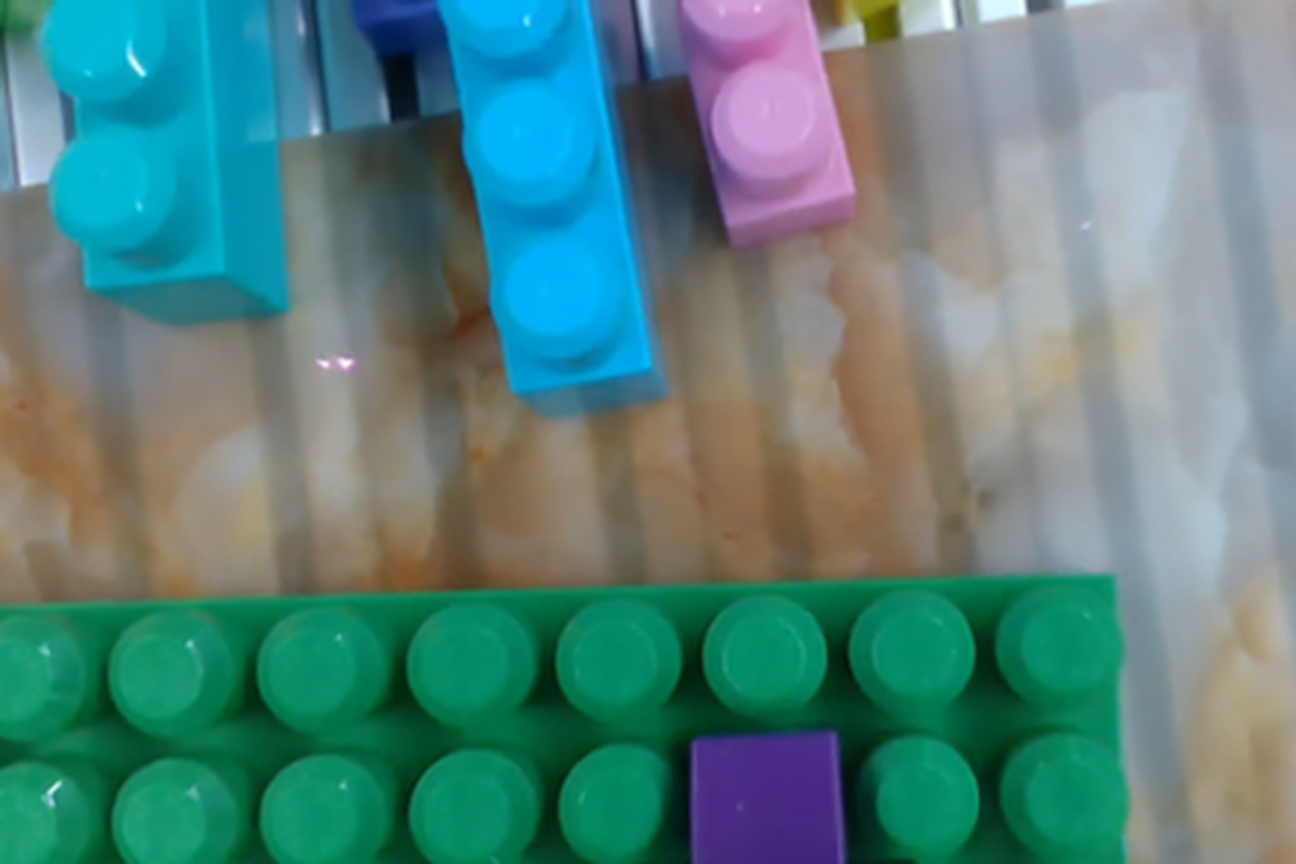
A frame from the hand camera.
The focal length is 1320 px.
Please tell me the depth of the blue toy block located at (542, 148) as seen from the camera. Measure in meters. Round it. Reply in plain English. I'd say 0.27 m.
